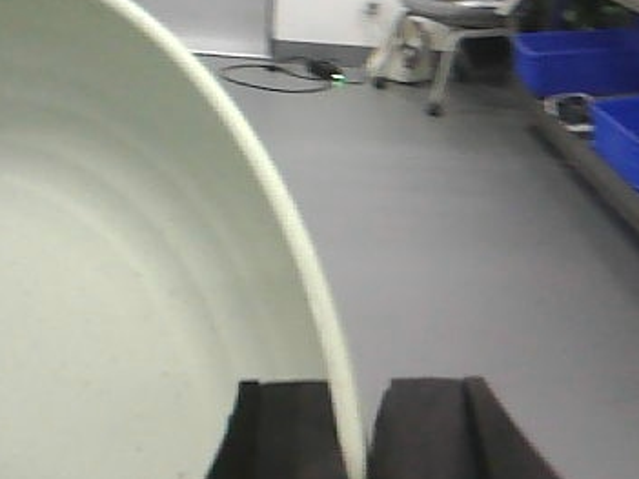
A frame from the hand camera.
> distance camera point 81,30
Round it. Tell me briefly.
About 15 cm from the camera.
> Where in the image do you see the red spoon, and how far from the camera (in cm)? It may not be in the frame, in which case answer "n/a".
n/a
> what is distance of the green plate at 17,337 to the camera
Round it. Tell me briefly. It may not be in the frame, in which case answer "n/a".
The camera is 17 cm from the green plate at 17,337.
